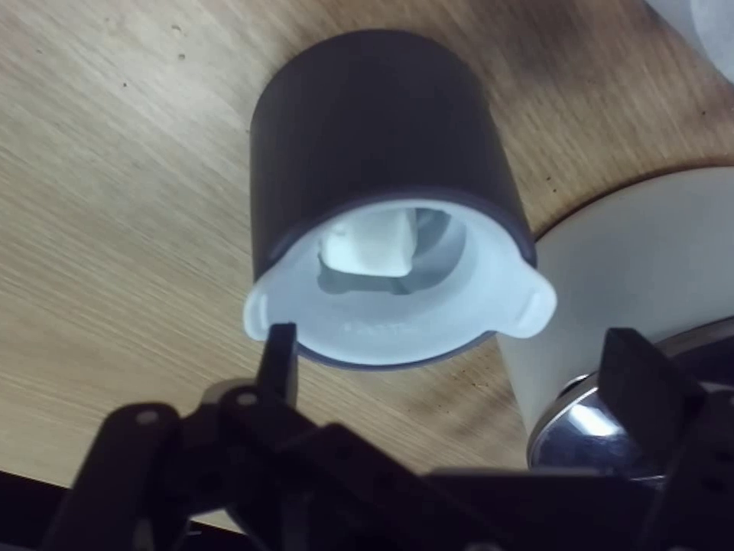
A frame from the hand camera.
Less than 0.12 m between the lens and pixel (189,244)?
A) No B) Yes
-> A) No
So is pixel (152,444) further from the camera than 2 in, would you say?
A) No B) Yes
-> B) Yes
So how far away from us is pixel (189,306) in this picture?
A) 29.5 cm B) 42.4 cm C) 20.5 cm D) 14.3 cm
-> A) 29.5 cm
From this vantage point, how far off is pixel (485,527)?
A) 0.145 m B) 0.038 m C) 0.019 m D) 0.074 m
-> D) 0.074 m
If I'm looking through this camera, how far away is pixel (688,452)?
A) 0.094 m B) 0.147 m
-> A) 0.094 m
